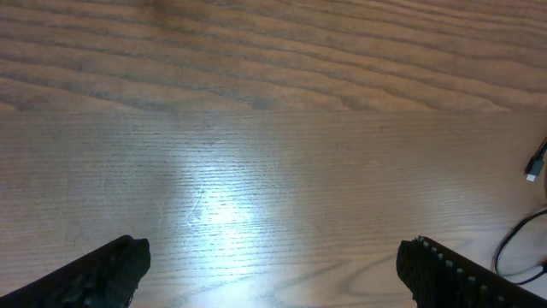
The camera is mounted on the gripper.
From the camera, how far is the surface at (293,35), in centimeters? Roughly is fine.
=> 21 centimeters
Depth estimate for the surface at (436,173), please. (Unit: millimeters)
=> 309 millimeters
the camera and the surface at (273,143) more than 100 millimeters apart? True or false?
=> true
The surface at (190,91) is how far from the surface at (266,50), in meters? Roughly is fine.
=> 0.07 meters
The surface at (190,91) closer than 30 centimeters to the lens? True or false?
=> true
